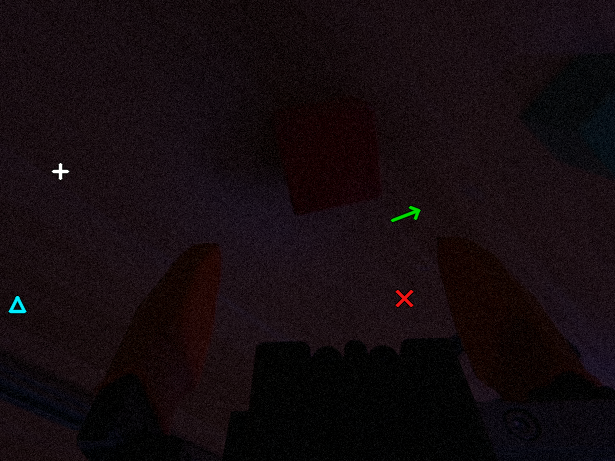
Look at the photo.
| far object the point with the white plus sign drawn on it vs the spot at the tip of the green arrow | the spot at the tip of the green arrow |
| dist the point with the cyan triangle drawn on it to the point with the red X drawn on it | 22.9 cm |
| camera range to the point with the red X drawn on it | 24.3 cm |
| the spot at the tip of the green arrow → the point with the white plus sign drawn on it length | 18.9 cm |
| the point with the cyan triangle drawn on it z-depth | 21.1 cm |
